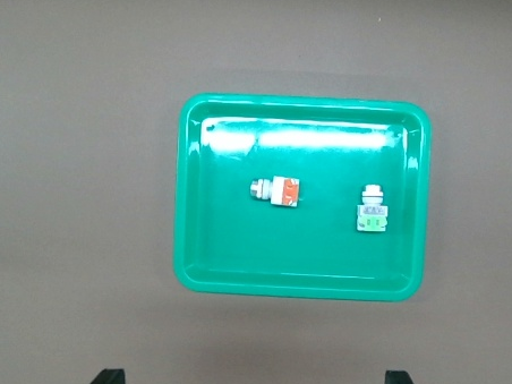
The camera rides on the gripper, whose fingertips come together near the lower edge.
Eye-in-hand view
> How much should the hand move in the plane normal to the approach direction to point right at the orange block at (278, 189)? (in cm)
right 0.1 centimeters; up 5.8 centimeters
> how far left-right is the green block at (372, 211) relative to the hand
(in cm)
right 12.5 centimeters
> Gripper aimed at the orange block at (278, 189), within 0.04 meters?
no
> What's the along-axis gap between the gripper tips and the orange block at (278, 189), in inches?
17.0 inches
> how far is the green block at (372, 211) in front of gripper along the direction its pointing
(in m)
0.420 meters
